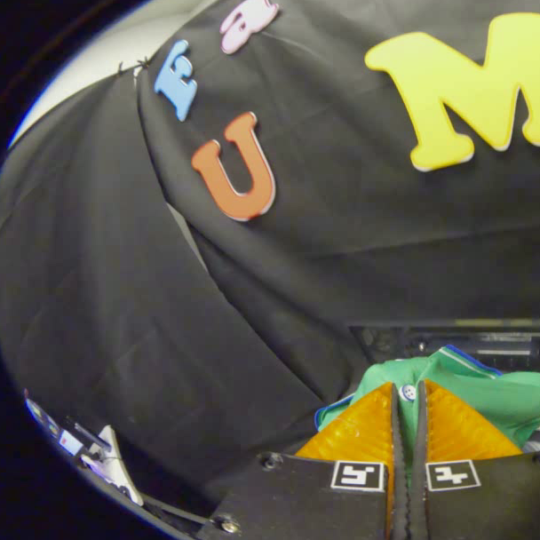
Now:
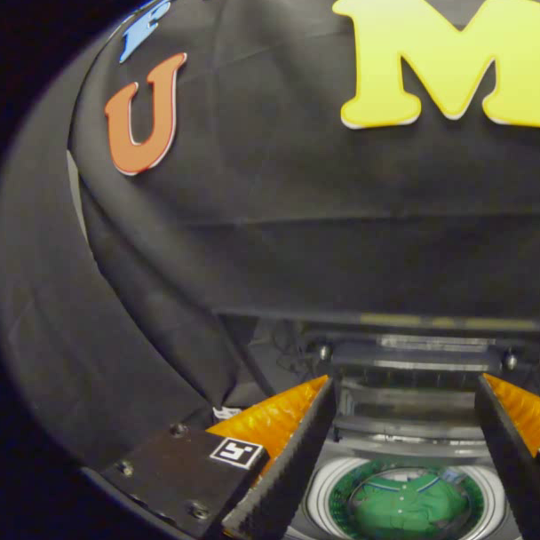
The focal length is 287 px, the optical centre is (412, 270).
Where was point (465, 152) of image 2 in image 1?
[520, 174]
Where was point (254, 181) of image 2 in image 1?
[354, 218]
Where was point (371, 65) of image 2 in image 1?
[421, 114]
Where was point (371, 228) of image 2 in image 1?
[459, 246]
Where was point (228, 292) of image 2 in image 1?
[344, 308]
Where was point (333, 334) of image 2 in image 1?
[428, 334]
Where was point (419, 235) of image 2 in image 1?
[499, 248]
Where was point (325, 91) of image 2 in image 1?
[390, 140]
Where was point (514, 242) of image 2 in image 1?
out of view
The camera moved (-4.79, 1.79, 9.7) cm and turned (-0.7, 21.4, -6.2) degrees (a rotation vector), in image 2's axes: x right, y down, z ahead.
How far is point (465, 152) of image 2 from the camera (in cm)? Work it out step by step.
Match in image 1: (520, 174)
Lens distortion: too large to triangulate
Depth: about 40.2 cm
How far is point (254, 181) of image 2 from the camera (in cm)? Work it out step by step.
Match in image 1: (354, 218)
Lens distortion: too large to triangulate
Depth: about 42.8 cm
